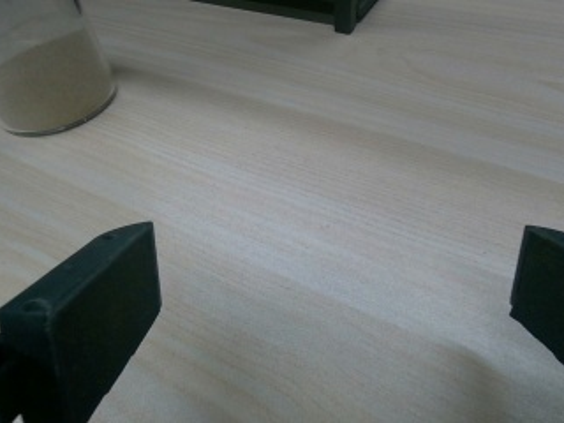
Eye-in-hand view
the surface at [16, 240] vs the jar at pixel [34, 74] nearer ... the surface at [16, 240]
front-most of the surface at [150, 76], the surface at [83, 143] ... the surface at [83, 143]
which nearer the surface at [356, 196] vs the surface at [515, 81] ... the surface at [356, 196]
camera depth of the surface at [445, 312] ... 14.6 centimeters
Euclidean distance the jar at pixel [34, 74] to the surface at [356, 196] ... 20.0 centimeters
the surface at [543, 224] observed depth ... 16.8 centimeters
